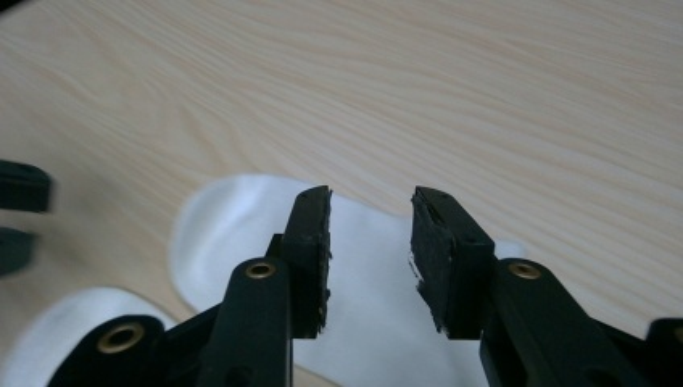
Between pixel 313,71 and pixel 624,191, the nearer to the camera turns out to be pixel 624,191.
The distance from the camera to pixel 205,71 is 0.254m.
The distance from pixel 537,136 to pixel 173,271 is 0.209m.
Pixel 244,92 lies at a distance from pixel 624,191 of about 0.228m.
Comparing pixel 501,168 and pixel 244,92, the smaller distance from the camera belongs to pixel 501,168.
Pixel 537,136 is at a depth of 0.197m.
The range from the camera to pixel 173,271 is 0.176m.
